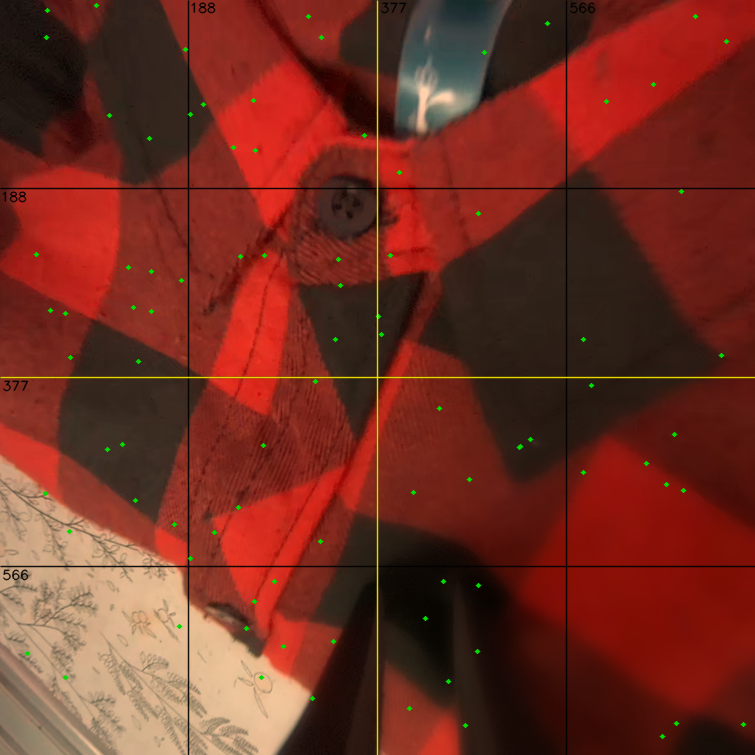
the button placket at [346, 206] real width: 0.5 in.
